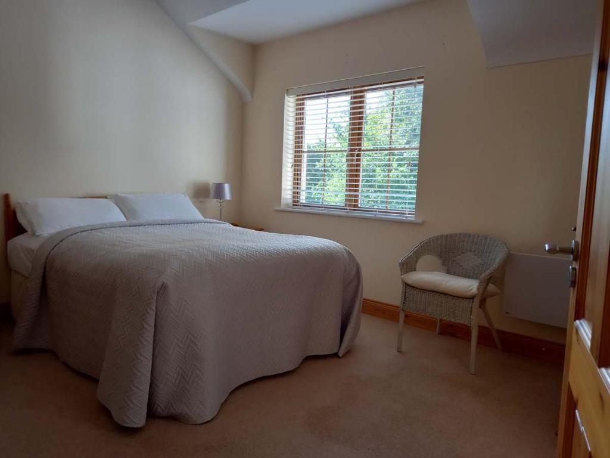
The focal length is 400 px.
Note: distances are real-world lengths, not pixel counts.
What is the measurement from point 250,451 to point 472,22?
3.01m

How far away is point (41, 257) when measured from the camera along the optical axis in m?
2.30

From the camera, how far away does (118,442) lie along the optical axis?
162 cm

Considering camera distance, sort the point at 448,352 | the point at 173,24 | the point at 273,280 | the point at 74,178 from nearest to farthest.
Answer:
the point at 273,280 < the point at 448,352 < the point at 74,178 < the point at 173,24

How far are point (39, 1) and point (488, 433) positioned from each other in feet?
12.8

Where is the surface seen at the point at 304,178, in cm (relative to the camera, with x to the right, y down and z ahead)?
(0, -52, 414)

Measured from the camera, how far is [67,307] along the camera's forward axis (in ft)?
7.09

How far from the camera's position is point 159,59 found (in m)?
3.70

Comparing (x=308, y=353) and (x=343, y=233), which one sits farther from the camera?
(x=343, y=233)

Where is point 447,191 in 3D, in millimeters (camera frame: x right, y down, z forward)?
(1081, -287, 3062)

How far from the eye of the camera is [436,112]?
309 centimetres

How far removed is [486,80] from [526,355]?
190cm

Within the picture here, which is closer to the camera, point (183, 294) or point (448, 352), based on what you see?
point (183, 294)

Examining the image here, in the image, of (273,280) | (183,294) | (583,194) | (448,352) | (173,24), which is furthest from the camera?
(173,24)

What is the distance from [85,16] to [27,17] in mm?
422

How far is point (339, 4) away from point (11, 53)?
2432mm

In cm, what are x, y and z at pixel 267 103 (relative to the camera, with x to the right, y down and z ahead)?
(-40, -132, 427)

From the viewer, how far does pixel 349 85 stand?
3.62 m

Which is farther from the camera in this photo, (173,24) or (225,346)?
(173,24)

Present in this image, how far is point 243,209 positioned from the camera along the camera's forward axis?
4.59 m

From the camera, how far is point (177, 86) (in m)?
3.86

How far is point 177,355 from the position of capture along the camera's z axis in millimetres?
1731

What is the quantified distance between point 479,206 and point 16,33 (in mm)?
3496
